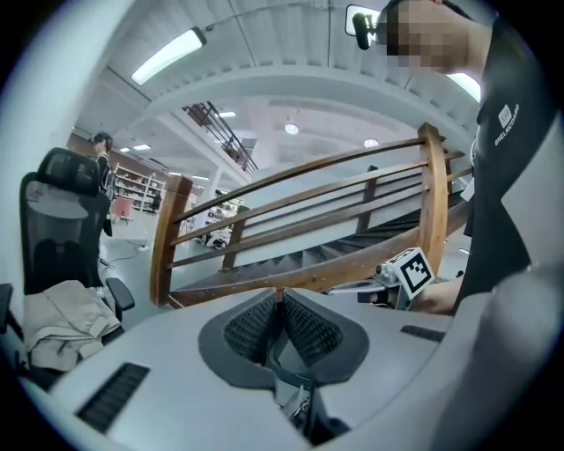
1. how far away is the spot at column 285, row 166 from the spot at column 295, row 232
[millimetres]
2254 millimetres
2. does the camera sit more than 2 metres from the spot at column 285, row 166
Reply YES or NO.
YES
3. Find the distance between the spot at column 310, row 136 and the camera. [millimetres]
5001 millimetres
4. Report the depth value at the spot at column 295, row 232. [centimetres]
84.3 centimetres
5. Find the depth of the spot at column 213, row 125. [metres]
3.390 metres
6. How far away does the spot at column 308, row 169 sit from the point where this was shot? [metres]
0.871 metres
